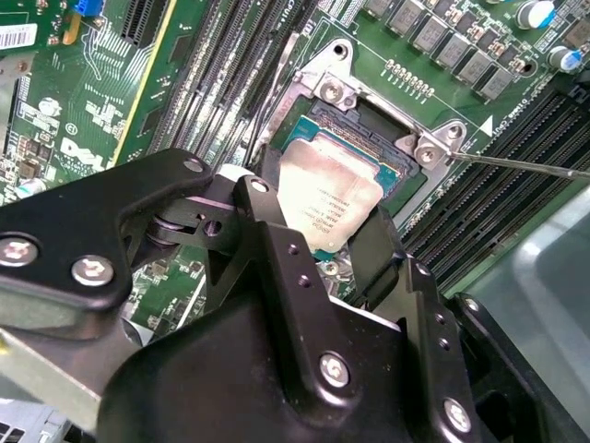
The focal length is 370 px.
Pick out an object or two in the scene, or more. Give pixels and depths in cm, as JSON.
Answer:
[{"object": "open black socket", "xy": [372, 139], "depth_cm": 15.0}, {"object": "cpu", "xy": [329, 204], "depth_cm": 15.3}, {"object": "thin socket lever", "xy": [520, 163], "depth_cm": 11.5}]

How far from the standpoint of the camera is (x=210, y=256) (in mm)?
115

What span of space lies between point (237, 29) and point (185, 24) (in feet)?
0.07

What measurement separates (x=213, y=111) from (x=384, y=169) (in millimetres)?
75

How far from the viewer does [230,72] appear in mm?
141

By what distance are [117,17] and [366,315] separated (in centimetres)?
13.8

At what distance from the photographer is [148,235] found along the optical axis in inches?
4.11

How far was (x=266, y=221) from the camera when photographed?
0.10 m

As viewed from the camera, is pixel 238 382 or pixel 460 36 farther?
pixel 460 36

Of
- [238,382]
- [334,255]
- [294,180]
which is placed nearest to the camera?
[238,382]

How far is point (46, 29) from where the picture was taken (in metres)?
0.12

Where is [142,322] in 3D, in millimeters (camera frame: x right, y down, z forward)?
(-92, 63, 222)

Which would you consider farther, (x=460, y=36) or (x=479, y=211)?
(x=479, y=211)

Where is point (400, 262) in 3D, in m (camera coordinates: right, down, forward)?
(0.038, 0.015, 0.129)

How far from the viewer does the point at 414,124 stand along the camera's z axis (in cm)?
14.3

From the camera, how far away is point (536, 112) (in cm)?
13.8

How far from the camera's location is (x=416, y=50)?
134mm

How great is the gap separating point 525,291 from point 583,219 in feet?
0.13
